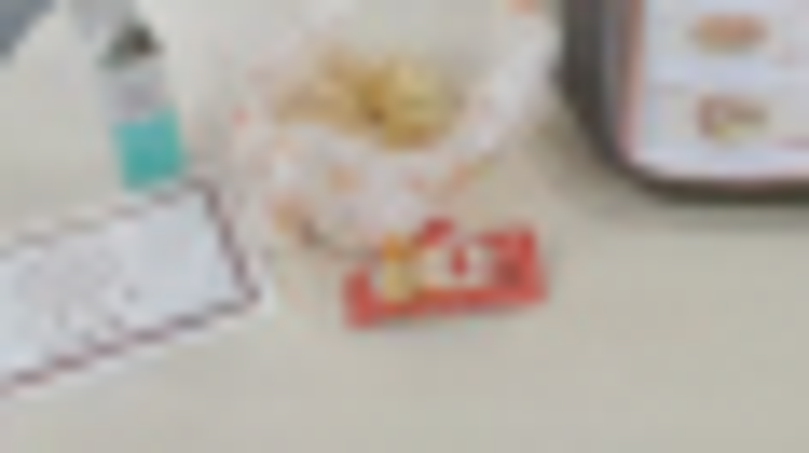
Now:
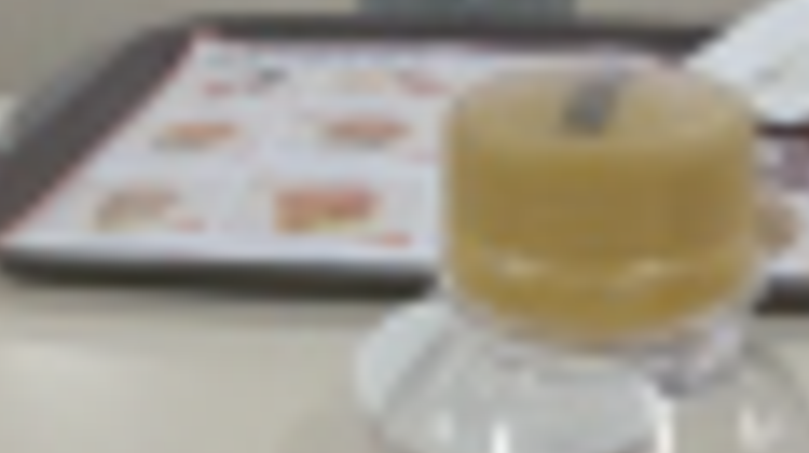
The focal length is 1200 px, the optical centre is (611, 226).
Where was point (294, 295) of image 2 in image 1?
out of view
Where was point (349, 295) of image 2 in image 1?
out of view
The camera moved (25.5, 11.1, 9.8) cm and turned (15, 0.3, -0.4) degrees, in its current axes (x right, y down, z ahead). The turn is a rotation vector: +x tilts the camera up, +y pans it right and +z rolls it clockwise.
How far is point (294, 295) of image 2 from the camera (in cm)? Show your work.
In image 1: out of view, so can't triangulate
Depth ≈ 43.1 cm
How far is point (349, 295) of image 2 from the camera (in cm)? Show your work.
In image 1: out of view, so can't triangulate
Depth ≈ 43.1 cm
